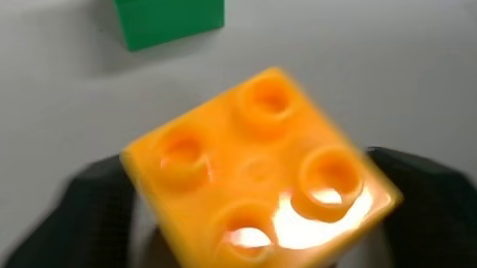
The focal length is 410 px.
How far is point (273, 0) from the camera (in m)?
0.131
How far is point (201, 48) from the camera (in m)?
0.122
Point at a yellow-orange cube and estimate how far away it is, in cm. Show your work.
Position in the image: (258, 192)
Edges: (171, 247), (337, 127)
Span in pixels = sqrt((337 - 171)**2 + (247 - 127)**2) = 205 px
Actual span ~ 3.6 cm
Depth = focal length * actual span / span in pixels = 410 * 3.6 / 205 = 7.2 cm
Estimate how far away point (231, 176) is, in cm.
7.1
